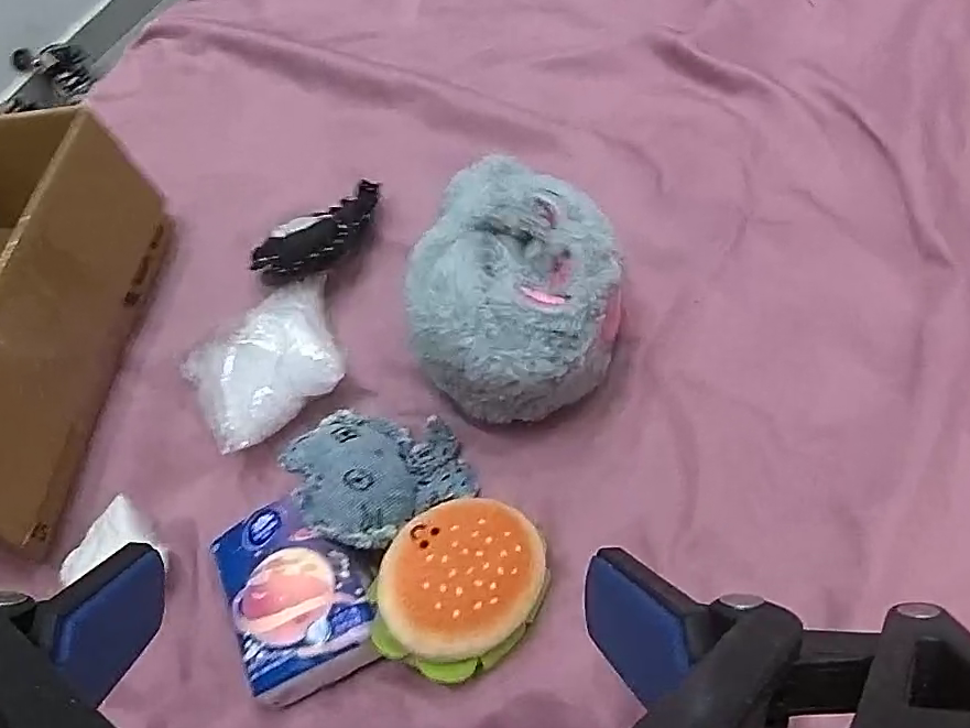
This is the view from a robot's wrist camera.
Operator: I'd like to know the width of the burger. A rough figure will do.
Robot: 2 inches
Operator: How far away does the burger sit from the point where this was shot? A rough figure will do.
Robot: 9 inches
